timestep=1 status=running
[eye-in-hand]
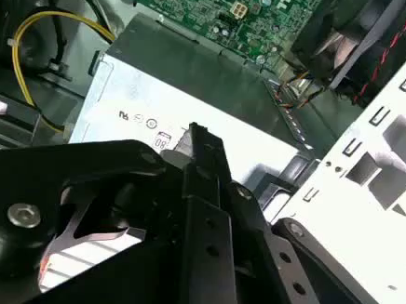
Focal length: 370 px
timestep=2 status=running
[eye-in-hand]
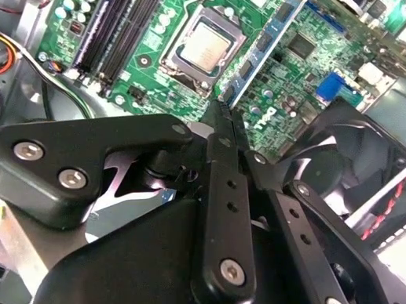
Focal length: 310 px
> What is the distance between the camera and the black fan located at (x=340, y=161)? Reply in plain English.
Looks like 0.200 metres.
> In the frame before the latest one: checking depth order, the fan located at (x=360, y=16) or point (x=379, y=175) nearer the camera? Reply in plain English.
The fan located at (x=360, y=16) is in front.
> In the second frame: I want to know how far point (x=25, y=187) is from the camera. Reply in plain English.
Point (x=25, y=187) sits about 0.069 metres away.
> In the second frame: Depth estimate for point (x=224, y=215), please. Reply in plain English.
Estimated at 0.082 metres.
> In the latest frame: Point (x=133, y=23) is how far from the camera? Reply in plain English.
Approximately 0.243 metres.
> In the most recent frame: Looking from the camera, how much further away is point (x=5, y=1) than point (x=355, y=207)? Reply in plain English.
0.072 metres farther.
